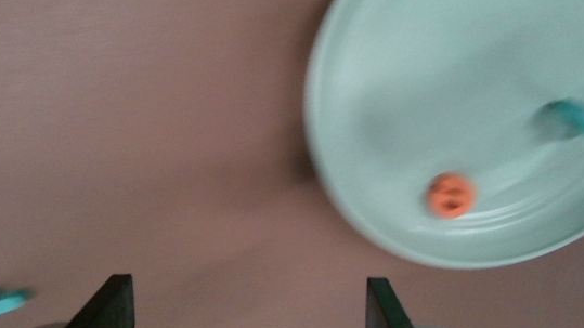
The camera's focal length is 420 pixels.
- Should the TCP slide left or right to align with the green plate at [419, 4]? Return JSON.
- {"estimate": "right"}
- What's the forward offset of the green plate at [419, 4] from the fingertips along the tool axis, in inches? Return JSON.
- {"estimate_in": 2.5}
